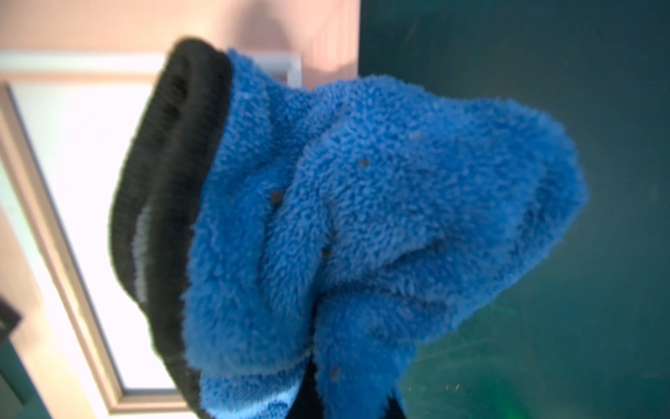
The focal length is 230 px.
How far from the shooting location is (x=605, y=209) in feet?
0.35

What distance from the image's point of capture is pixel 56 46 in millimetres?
82

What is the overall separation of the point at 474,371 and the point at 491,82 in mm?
146

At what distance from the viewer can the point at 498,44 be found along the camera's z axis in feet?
0.28

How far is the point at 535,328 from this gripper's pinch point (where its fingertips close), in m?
0.12

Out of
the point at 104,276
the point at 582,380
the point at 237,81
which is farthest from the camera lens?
the point at 582,380

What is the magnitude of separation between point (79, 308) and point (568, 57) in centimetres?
23.8

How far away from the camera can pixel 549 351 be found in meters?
0.13

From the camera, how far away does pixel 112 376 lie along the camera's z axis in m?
0.13

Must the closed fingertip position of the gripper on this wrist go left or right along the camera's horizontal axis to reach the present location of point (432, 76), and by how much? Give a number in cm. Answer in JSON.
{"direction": "right", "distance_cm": 3.7}

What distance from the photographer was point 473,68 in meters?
0.09

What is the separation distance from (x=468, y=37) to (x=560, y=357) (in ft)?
0.56

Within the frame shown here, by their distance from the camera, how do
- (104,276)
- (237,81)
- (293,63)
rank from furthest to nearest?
(104,276) → (293,63) → (237,81)

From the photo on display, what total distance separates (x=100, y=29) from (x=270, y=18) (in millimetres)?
59

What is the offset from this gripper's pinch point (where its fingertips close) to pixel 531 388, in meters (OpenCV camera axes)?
(0.121, 0.056, 0.049)

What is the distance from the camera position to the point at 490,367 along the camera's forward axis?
13.8 centimetres

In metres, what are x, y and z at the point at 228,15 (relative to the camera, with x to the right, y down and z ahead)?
(-0.036, -0.060, 0.080)

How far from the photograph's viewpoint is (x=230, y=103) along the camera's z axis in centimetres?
6.0

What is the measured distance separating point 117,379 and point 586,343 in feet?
0.88

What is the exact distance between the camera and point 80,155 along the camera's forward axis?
9.1cm

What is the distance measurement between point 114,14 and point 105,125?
0.117 feet

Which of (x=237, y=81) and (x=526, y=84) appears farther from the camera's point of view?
(x=526, y=84)

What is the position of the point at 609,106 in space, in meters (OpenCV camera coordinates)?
(0.110, -0.036, 0.093)

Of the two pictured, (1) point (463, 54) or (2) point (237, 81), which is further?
(1) point (463, 54)

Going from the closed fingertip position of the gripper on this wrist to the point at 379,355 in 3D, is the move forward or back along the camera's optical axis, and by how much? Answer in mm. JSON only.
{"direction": "back", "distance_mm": 37}

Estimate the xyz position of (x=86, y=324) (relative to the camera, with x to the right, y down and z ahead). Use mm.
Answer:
(-126, 58, 120)

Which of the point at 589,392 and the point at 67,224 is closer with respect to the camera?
the point at 67,224
